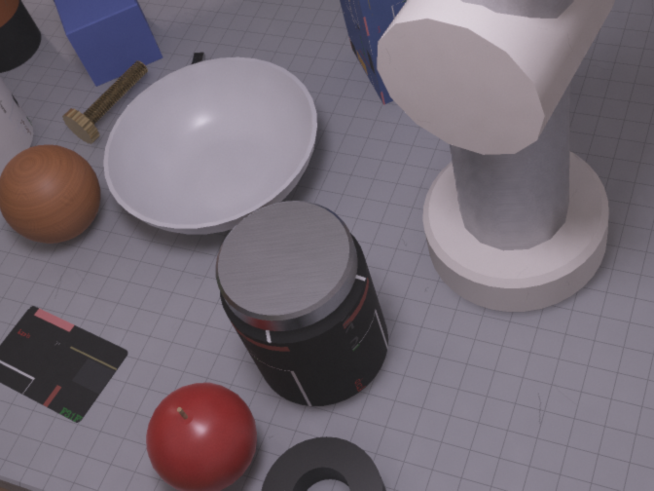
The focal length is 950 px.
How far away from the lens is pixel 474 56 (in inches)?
15.81

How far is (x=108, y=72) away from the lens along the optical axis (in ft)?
2.436

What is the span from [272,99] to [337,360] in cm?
23.6

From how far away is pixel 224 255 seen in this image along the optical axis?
0.501m

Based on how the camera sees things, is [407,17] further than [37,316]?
No

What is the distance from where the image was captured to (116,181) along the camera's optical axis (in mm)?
640

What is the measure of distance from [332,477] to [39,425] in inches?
7.51

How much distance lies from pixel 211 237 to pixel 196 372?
0.101m

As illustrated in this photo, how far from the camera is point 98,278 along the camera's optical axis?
64.3 centimetres

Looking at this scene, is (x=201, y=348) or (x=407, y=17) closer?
(x=407, y=17)

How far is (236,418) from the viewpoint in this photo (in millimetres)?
512

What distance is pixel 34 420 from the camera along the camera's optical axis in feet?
1.941

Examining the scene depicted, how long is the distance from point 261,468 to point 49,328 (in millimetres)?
182

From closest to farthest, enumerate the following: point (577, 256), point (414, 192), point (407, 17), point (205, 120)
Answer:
point (407, 17) → point (577, 256) → point (414, 192) → point (205, 120)

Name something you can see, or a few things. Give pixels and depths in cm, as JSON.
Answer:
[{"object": "bowl", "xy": [211, 145], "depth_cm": 68.4}, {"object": "card", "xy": [54, 363], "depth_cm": 61.1}, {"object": "ball", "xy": [49, 194], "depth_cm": 61.7}, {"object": "jar", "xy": [303, 302], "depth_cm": 47.4}]

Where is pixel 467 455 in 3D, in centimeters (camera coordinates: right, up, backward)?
(7.8, -11.6, -52.1)

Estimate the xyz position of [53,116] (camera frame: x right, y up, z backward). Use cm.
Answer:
(-21.2, 10.0, -74.1)

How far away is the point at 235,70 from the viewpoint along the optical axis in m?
0.678
